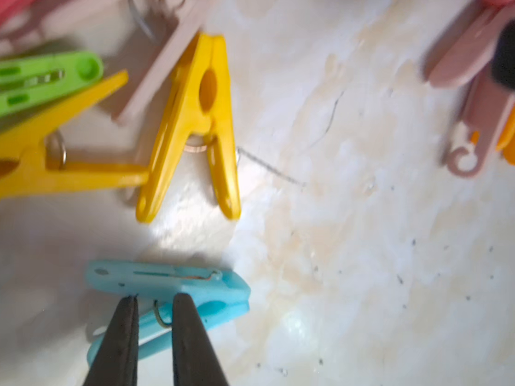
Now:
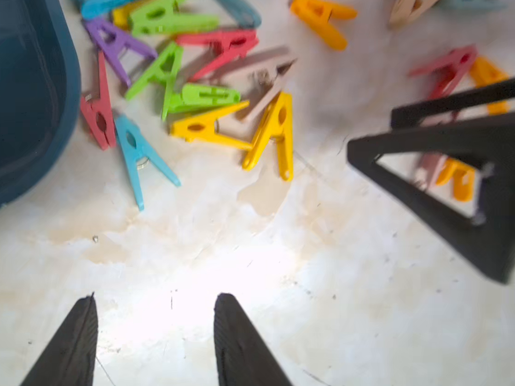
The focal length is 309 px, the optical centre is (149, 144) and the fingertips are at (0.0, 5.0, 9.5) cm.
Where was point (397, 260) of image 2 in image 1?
[416, 277]
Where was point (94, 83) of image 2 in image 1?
out of view
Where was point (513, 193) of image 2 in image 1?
out of view
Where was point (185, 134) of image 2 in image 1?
out of view
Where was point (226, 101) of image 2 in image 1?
[57, 89]
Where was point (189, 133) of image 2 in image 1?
out of view
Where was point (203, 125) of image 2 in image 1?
[12, 159]
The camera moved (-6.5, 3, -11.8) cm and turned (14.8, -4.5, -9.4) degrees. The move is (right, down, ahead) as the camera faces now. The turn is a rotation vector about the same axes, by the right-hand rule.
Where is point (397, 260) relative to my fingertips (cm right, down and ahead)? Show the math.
Match in image 1: (416, 277)
Lens distortion: small
Corrected for the turn = (416, 277) rotated by (-14.8, 4.5, 9.4) degrees = (482, 465)
Disparity in y = 465 − 260 = 205 px
Pixels from centre = 465 − 144 = 321 px
Depth = (focal length × move down − pixels from centre × move ahead) / disparity = (309 × 3 − 321 × (-11.8)) / 205 = (927 − (-3787.8)) / 205 = 4714.8 / 205 = 23.0 cm
Right of the camera ≈ 18.5 cm
Down from the camera ≈ 8.1 cm
From the fingertips = (right, down, depth) − fingertips = (18.5, 8.1, 23.0) − (0.0, 5.0, 9.5) = (18.5, 3.1, 13.5) cm
Between the fingers? no
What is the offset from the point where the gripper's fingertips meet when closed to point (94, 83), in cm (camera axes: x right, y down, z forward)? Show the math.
Match in image 1: out of view, so can't triangulate
Depth ≈ 19.6 cm
Right of the camera ≈ -3.5 cm
Down from the camera ≈ -3.6 cm
From the fingertips = (right, down, depth) − fingertips = (-3.5, -3.6, 19.6) − (0.0, 5.0, 9.5) = (-3.5, -8.6, 10.1) cm
Between the fingers? no
